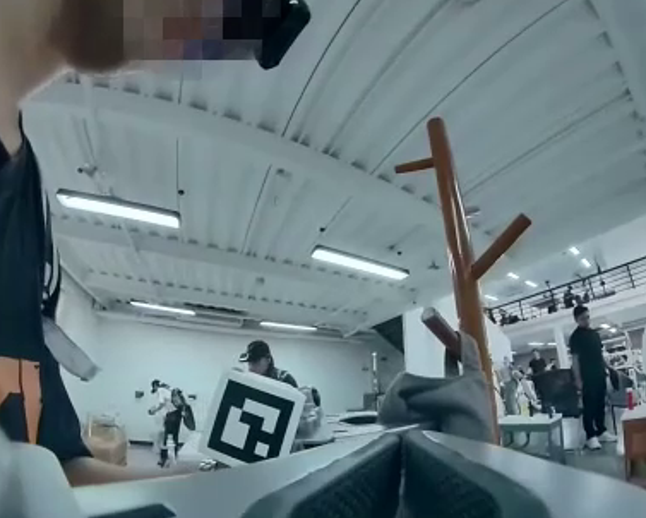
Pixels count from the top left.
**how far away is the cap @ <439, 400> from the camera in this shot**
0.18 meters.

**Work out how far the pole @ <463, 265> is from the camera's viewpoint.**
0.28 meters.

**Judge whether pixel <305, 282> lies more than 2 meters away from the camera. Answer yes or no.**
Yes.

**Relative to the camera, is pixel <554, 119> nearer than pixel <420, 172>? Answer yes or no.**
Yes.

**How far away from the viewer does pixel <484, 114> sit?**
1.41 meters.

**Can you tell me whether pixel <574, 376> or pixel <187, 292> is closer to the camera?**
Pixel <574, 376>.

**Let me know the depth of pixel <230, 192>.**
2.45 meters.

